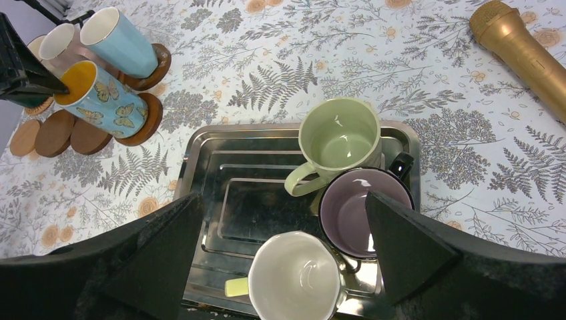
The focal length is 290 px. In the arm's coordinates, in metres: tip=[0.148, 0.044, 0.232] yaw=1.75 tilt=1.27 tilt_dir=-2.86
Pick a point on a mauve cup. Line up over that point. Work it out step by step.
Mauve cup: pixel (342, 217)
Where the gripper would land: (336, 236)
Error right in the image ≈ 0.003 m
Error up in the image ≈ 0.025 m
Image right, in the arm's axes = (cos(yaw), sin(yaw)) = (cos(1.75), sin(1.75)) = (-0.178, 0.984)
Image up, in the arm's axes = (-sin(yaw), cos(yaw)) = (-0.984, -0.178)
Move = error right × image right + error up × image up = 0.003 × (-0.178, 0.984) + 0.025 × (-0.984, -0.178) = (-0.025, -0.001) m
New position = tip + move = (0.148, 0.044) + (-0.025, -0.001) = (0.123, 0.043) m
Distance to move = √((-0.025)² + (-0.001)²) = 0.025 m
Lined up to begin with (within 0.02 m)? 0.025 ≥ 0.02, so no
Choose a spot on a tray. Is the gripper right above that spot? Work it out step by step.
Tray: pixel (240, 160)
Where the gripper would land: (336, 236)
Error right in the image ≈ -0.151 m
Error up in the image ≈ 0.129 m
Image right, in the arm's axes = (cos(yaw), sin(yaw)) = (cos(1.75), sin(1.75)) = (-0.178, 0.984)
Image up, in the arm's axes = (-sin(yaw), cos(yaw)) = (-0.984, -0.178)
Move = error right × image right + error up × image up = -0.151 × (-0.178, 0.984) + 0.129 × (-0.984, -0.178) = (-0.100, -0.172) m
New position = tip + move = (0.148, 0.044) + (-0.100, -0.172) = (0.048, -0.128) m
Distance to move = √((-0.100)² + (-0.172)²) = 0.199 m
Lined up (within 0.02 m)? 0.199 ≥ 0.02, so no
